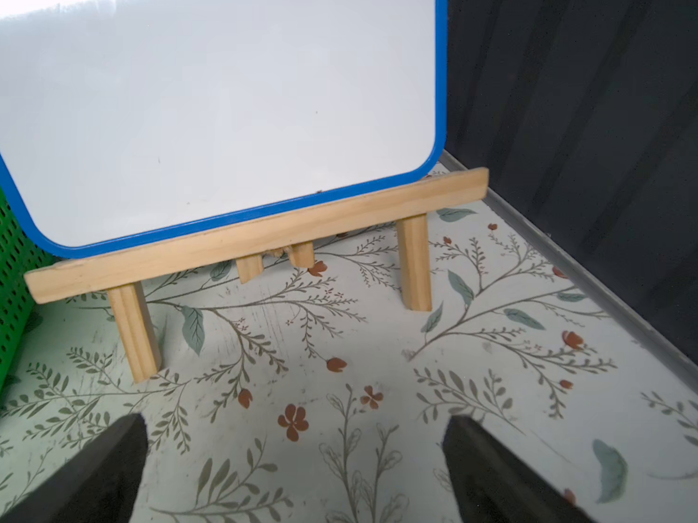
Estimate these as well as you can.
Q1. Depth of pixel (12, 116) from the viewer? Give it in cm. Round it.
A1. About 10 cm.

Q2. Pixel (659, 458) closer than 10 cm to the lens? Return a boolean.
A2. False

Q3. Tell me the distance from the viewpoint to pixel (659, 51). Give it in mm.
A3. I'd say 233 mm.

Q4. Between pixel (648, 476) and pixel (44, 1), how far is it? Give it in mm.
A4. Best guess: 321 mm.

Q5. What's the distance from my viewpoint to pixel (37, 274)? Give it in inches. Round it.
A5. 5 in.

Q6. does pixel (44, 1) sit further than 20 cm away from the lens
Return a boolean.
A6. False

